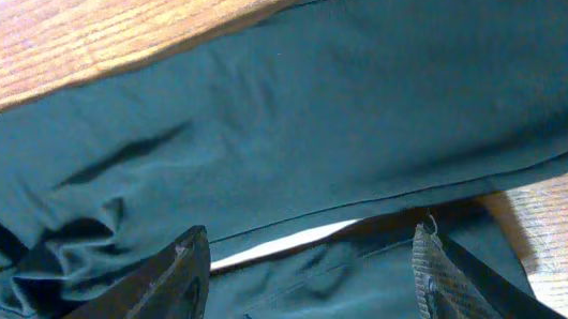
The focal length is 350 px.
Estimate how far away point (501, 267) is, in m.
0.200
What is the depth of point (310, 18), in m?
0.186
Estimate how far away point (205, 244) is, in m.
0.091
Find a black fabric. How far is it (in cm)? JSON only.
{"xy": [427, 90], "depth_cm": 18.3}
